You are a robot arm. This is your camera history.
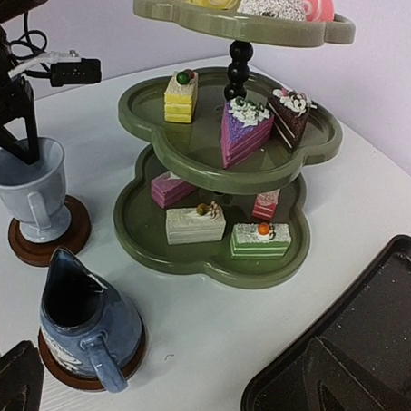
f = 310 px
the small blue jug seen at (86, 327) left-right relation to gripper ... Left.
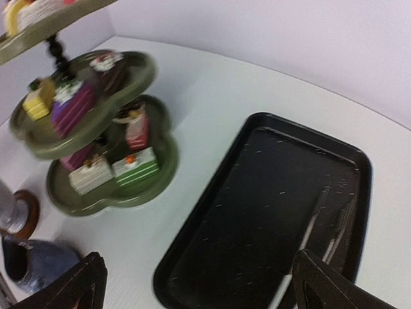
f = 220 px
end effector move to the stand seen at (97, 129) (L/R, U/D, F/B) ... Left: 0.106 metres; up: 0.018 metres; forward: 0.143 metres.
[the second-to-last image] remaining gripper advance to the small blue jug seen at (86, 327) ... 0.085 metres.
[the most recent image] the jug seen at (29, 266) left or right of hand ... Left.
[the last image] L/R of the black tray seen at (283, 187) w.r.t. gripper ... Right.
